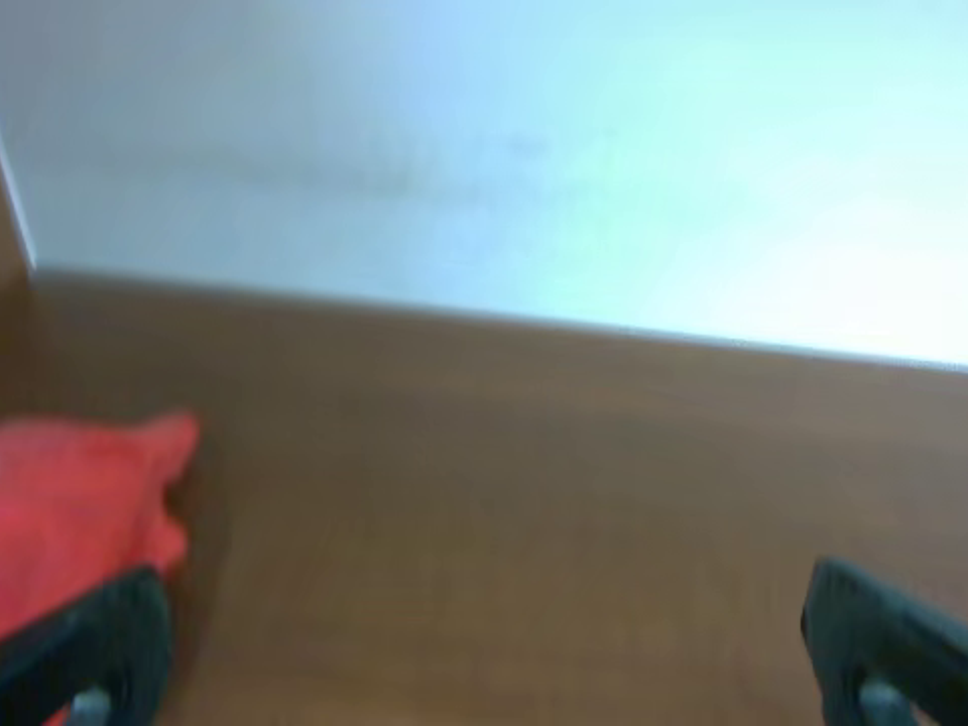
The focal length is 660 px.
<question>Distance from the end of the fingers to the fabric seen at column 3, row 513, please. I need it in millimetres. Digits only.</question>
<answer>321</answer>
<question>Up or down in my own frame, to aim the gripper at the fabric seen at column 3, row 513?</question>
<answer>down</answer>
